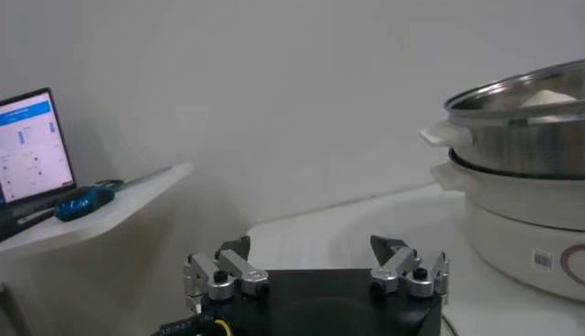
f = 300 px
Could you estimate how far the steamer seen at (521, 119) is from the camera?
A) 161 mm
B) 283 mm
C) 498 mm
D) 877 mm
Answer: B
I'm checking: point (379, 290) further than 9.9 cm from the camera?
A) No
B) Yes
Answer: B
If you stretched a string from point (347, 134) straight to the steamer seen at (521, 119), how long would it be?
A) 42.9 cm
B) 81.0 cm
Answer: A
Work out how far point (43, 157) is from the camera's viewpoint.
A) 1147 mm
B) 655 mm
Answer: B
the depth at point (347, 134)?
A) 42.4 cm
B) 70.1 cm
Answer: B
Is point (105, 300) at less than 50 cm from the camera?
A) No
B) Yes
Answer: A
